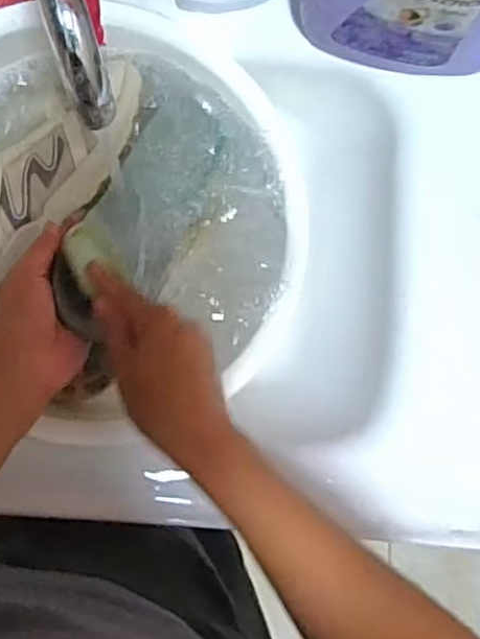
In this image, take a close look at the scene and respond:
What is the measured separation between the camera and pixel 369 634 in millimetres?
402

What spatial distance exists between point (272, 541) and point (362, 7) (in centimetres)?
35.9

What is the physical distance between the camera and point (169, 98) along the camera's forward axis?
572mm

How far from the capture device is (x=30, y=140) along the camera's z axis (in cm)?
52.9

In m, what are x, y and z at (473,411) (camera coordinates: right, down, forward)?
(0.181, 0.069, 0.605)

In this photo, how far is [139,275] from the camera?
53.3 centimetres

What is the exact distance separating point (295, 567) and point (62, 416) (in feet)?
0.664

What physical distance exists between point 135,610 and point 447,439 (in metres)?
0.293

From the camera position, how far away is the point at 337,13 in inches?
19.96

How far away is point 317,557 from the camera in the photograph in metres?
0.415

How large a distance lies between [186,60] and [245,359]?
0.258 meters

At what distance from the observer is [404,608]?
15.90 inches

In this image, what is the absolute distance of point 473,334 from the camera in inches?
23.79

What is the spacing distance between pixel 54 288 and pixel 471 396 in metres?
0.344

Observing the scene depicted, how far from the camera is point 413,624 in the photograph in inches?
15.74

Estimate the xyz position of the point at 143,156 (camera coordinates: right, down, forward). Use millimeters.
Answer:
(-82, -139, 569)

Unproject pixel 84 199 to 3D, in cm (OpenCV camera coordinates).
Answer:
(-12.7, -9.8, 54.3)
